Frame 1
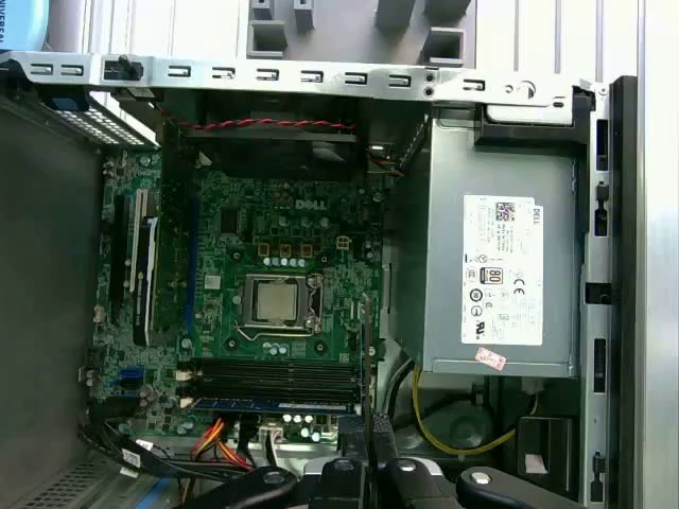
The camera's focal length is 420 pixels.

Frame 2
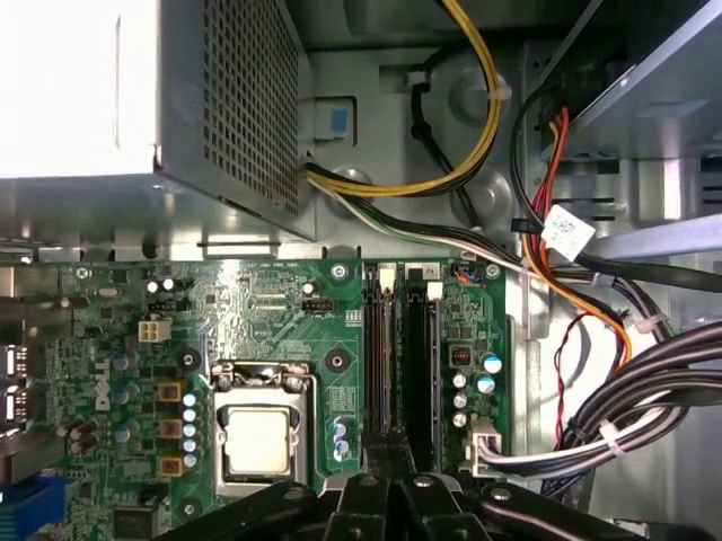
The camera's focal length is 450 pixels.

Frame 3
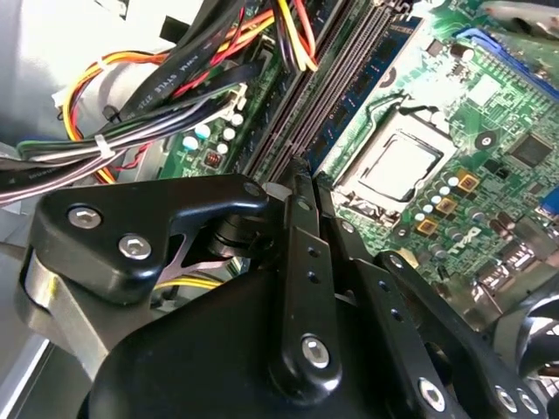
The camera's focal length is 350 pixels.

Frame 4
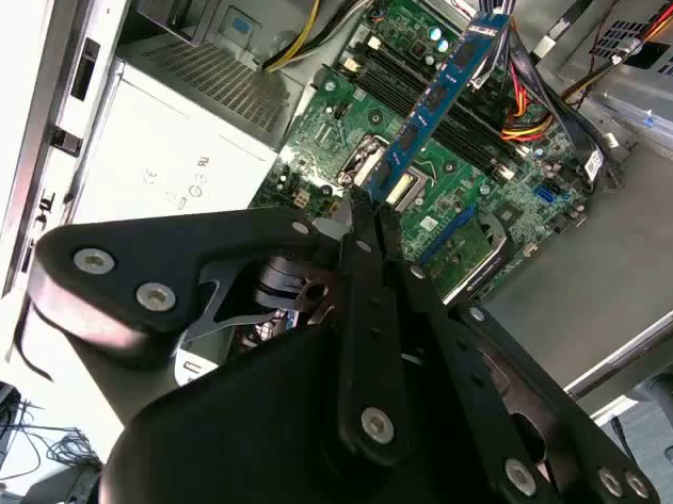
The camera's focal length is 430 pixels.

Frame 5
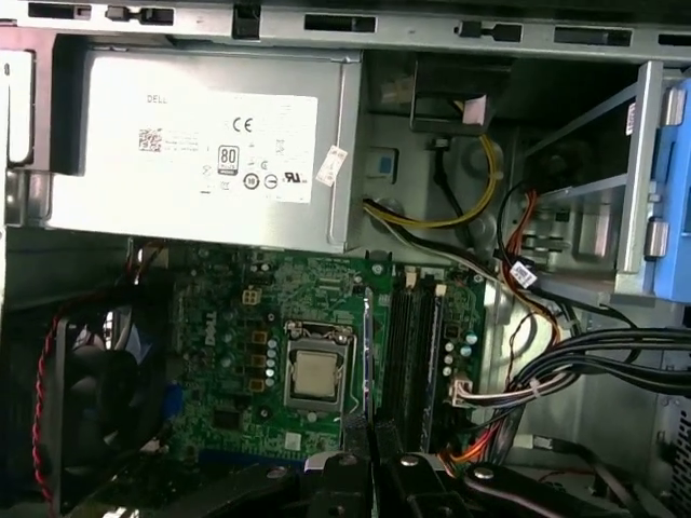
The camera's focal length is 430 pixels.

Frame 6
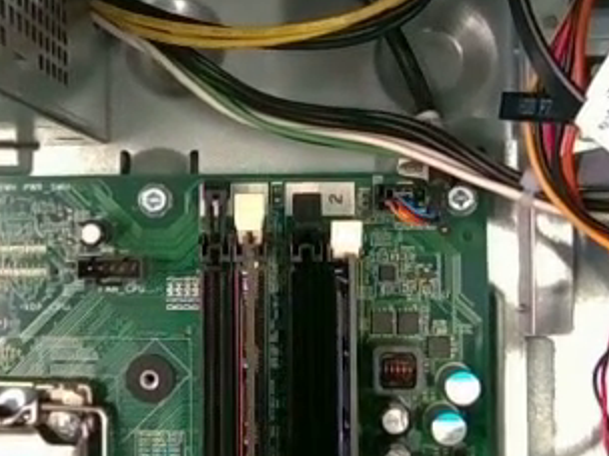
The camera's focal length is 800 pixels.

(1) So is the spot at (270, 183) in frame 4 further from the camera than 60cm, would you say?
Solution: nope
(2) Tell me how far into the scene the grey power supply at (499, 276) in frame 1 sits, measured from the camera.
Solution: 21.9cm
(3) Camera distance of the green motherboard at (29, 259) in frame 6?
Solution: 18.8cm
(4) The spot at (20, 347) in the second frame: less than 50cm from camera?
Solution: yep
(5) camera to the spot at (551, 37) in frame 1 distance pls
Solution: 38.6cm
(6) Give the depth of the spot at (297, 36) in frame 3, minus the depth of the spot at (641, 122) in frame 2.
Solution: -6.1cm
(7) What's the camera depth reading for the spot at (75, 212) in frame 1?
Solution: 33.3cm
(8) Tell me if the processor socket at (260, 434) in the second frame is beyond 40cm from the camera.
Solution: nope
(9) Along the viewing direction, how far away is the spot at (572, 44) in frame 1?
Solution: 38.5cm
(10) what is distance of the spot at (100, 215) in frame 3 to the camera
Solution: 7.4cm
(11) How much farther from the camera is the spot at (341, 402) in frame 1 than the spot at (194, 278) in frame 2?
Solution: 11.9cm
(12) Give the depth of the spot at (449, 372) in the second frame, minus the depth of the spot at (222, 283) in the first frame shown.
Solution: -15.3cm
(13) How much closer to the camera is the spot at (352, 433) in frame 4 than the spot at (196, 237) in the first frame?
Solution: 29.9cm
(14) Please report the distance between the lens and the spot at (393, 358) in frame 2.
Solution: 21.2cm
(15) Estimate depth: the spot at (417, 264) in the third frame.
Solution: 23.3cm
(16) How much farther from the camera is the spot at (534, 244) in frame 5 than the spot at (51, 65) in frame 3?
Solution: 12.5cm
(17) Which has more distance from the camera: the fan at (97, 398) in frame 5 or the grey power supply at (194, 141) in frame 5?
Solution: the fan
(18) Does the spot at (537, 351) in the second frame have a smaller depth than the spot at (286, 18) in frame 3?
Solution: nope
